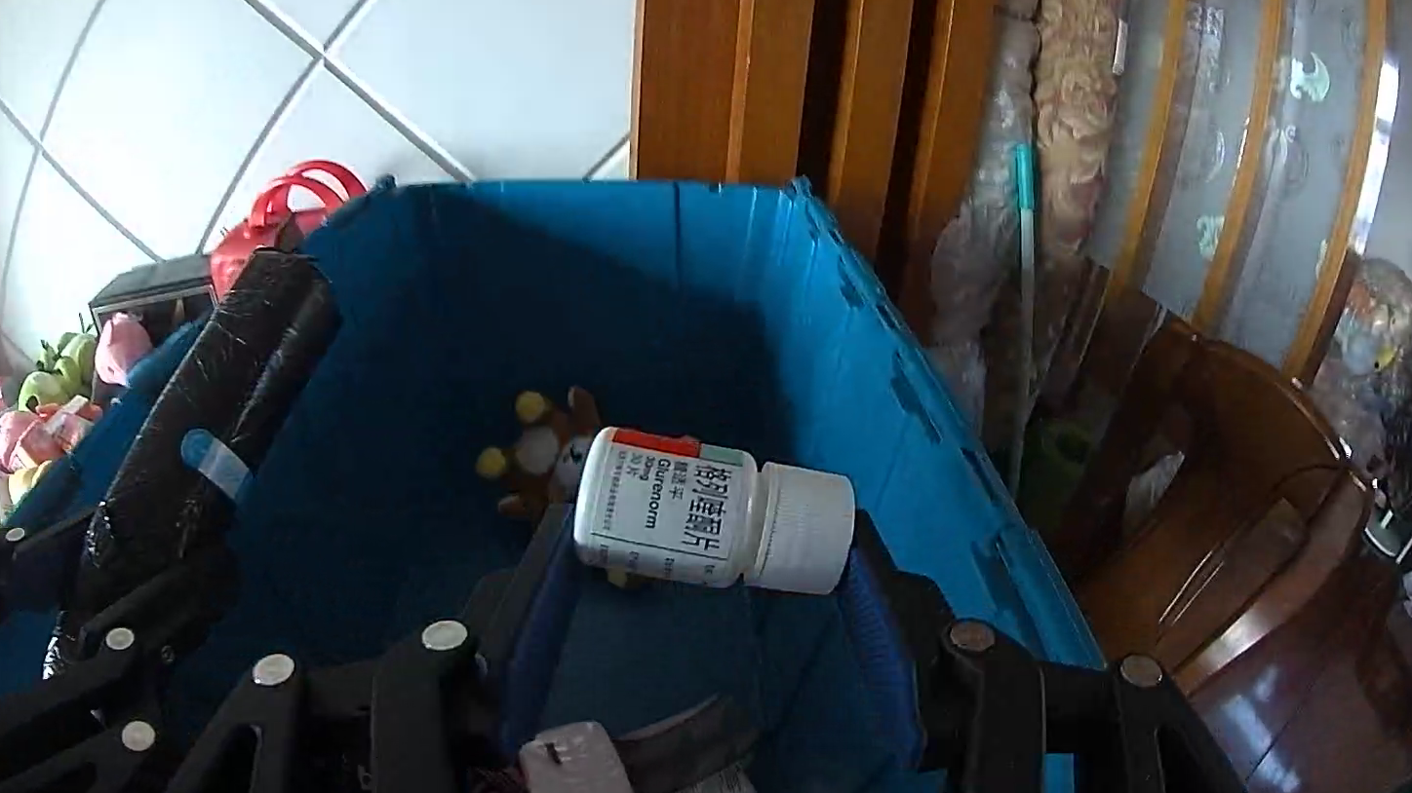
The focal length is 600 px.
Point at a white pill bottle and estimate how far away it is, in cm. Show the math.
Pixel: (684, 510)
Opposite edges: (578, 493), (852, 537)
Span in the image = √((852 − 578)² + (537 − 493)²) = 278 px
Physical span ≈ 5.0 cm
Distance = focal length × physical span / span in the image = 600 × 5.0 / 278 = 10.8 cm
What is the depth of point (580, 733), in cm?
27.6
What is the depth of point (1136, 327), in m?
0.994
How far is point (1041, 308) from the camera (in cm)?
95.2
